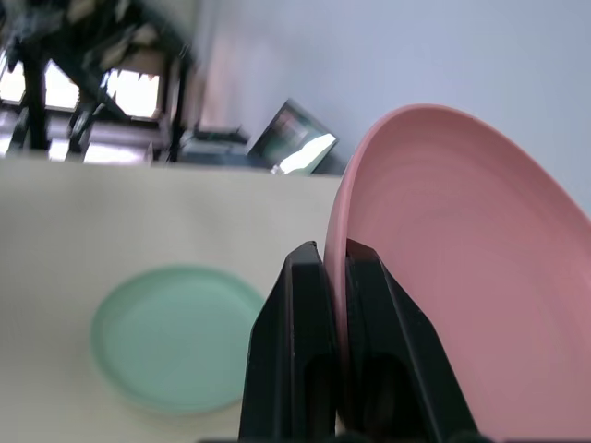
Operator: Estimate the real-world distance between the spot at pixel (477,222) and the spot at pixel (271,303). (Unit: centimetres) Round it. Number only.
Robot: 14
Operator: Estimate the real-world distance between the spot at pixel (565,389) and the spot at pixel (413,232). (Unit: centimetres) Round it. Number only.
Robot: 10
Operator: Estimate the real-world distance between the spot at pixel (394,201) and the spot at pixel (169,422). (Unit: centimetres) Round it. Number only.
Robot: 28
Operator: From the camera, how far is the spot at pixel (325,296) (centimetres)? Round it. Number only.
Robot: 7
